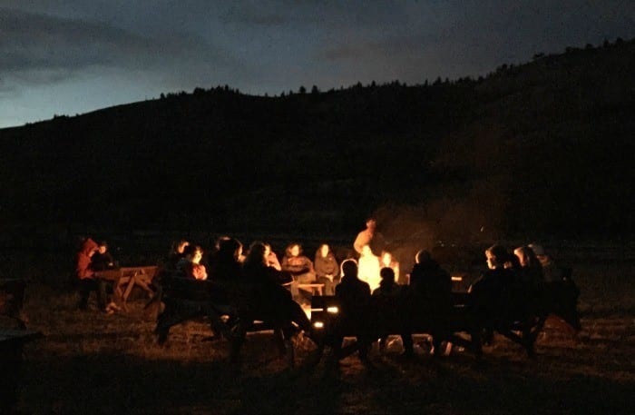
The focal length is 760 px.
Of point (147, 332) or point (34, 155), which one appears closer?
point (147, 332)

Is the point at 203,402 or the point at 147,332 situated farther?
the point at 147,332

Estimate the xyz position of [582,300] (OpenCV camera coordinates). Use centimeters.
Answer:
(440, 153, 1265)

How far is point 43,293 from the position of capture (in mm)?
13180

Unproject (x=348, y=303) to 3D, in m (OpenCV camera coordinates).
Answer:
(0.31, 0.95, 7.54)

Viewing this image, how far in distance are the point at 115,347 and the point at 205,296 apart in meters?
1.21

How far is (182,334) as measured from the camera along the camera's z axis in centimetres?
950

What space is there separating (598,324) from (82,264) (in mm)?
7292

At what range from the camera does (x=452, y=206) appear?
2986cm

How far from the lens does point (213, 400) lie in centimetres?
639

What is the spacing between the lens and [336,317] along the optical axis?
7.52 meters

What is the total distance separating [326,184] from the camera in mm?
35250

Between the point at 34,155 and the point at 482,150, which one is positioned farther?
the point at 34,155

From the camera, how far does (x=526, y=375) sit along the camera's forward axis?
23.8ft

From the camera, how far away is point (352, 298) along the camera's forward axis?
757 centimetres

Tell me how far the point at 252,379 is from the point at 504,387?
90.7 inches

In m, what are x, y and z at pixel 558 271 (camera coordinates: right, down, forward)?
(3.08, 0.81, 9.75)

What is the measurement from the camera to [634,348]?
8.55 m

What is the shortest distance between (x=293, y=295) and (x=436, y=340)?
3073 mm

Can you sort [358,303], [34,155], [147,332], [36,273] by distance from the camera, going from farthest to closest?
[34,155] > [36,273] > [147,332] > [358,303]

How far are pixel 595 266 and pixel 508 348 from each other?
33.5 ft

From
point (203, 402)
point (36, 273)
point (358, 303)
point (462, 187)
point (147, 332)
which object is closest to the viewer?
point (203, 402)

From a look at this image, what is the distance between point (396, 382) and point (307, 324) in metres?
1.29
